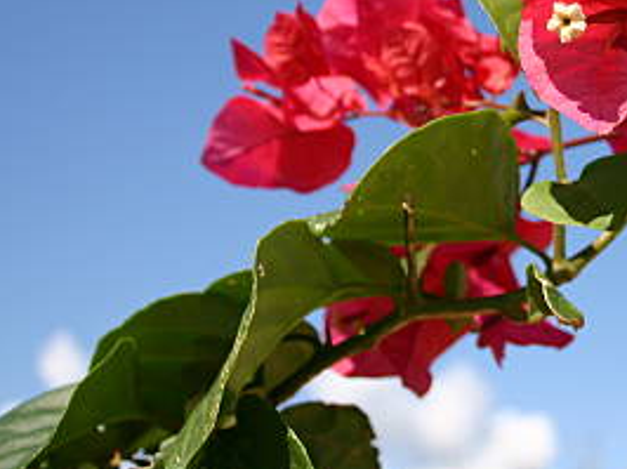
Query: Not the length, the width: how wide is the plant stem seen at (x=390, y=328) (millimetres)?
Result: 4 mm.
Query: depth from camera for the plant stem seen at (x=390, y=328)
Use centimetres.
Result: 43.3 cm.
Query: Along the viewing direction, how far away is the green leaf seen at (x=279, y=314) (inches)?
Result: 15.9 in.
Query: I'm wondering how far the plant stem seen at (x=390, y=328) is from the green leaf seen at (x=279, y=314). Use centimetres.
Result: 3.6 cm.
